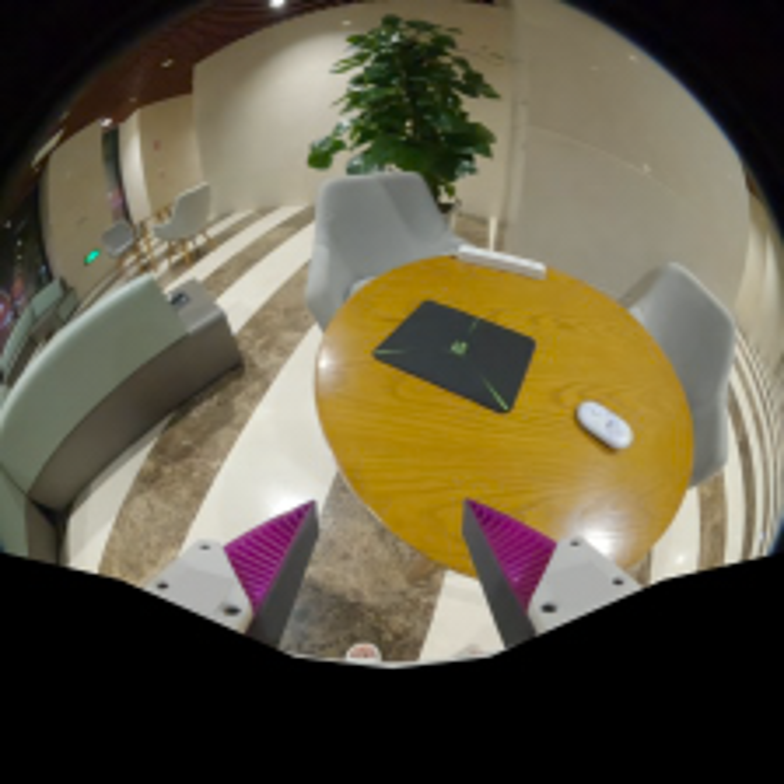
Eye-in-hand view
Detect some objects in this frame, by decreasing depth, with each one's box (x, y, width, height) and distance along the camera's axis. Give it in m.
- gray chair: [154, 182, 56, 80]; 2.166 m
- gray chair: [304, 172, 158, 157]; 1.171 m
- black mouse pad: [374, 301, 162, 112]; 0.506 m

